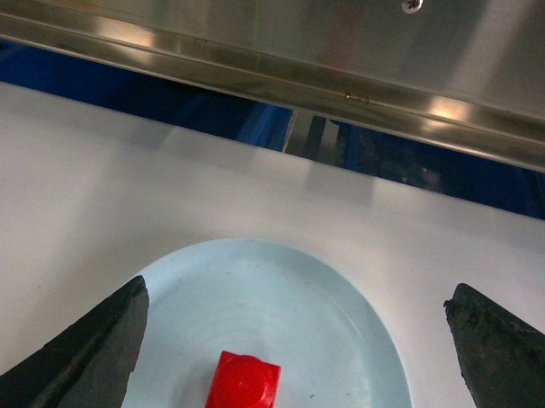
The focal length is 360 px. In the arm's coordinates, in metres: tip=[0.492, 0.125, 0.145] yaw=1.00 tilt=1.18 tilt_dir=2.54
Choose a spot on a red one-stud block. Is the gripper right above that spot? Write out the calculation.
Red one-stud block: pixel (243, 387)
Spot straight below the gripper: (271, 358)
Gap right in the image ~ -0.012 m
Gap up in the image ~ -0.013 m
Image right, in the arm's axes = (cos(yaw), sin(yaw)) = (cos(1.00), sin(1.00)) = (0.540, 0.841)
Image up, in the arm's axes = (-sin(yaw), cos(yaw)) = (-0.841, 0.540)
Move = gap right * image right + gap up * image up = -0.012 * (0.540, 0.841) + (-0.013) * (-0.841, 0.540) = (0.004, -0.017) m
Goal = tip + move = (0.492, 0.125) + (0.004, -0.017) = (0.496, 0.108) m
Length of the move = sqrt(0.004**2 + (-0.017)**2) = 0.017 m
Lined up (within 0.02 m)? 0.017 < 0.02, so yes
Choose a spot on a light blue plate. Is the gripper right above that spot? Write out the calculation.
Light blue plate: pixel (331, 317)
Spot straight below the gripper: (271, 358)
Gap right in the image ~ 0.043 m
Gap up in the image ~ 0.041 m
Image right, in the arm's axes = (cos(yaw), sin(yaw)) = (cos(1.00), sin(1.00)) = (0.540, 0.841)
Image up, in the arm's axes = (-sin(yaw), cos(yaw)) = (-0.841, 0.540)
Move = gap right * image right + gap up * image up = 0.043 * (0.540, 0.841) + 0.041 * (-0.841, 0.540) = (-0.011, 0.058) m
Goal = tip + move = (0.492, 0.125) + (-0.011, 0.058) = (0.481, 0.183) m
Length of the move = sqrt((-0.011)**2 + 0.058**2) = 0.059 m
Lined up (within 0.02 m)? 0.059 >= 0.02, so no
